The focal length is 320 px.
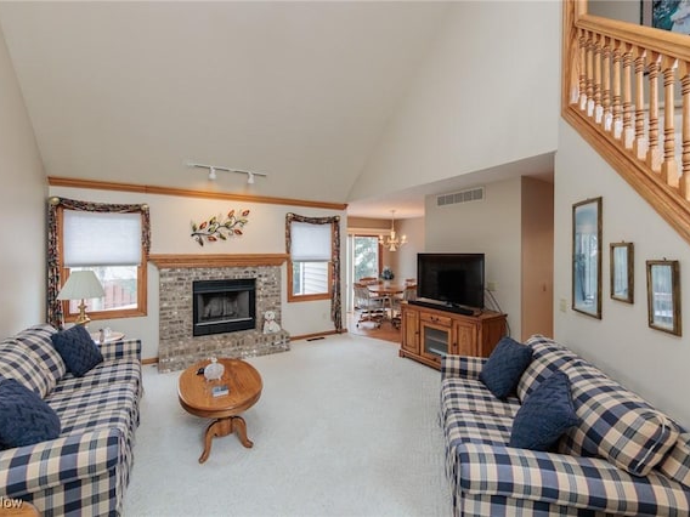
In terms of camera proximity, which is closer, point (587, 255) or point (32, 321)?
point (587, 255)

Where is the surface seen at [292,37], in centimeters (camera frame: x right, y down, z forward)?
(-57, -238, 347)

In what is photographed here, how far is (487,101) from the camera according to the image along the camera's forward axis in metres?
3.40

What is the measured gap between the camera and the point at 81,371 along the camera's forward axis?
280cm

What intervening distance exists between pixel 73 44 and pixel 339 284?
15.6ft

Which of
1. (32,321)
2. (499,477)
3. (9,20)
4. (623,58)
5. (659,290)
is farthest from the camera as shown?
(32,321)

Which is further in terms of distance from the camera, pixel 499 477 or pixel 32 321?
pixel 32 321

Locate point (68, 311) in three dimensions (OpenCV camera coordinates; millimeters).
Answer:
(-3563, 679, 4165)

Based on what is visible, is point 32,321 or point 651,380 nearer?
point 651,380

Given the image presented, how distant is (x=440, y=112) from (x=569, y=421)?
355 centimetres

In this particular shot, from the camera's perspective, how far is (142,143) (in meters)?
4.04

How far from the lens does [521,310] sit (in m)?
4.08

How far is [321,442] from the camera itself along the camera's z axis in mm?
2654

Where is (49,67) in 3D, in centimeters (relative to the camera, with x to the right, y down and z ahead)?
(-282, -183, 308)

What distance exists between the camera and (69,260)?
4180 millimetres

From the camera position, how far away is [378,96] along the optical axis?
4376 millimetres

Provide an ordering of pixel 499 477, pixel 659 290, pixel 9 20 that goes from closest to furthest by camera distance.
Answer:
pixel 499 477
pixel 659 290
pixel 9 20

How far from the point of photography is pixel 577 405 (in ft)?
5.79

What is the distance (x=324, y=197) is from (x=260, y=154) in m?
1.57

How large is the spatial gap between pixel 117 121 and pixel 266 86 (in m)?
1.76

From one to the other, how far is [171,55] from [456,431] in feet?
13.7

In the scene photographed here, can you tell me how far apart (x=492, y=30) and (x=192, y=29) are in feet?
9.84

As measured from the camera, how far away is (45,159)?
3.89m
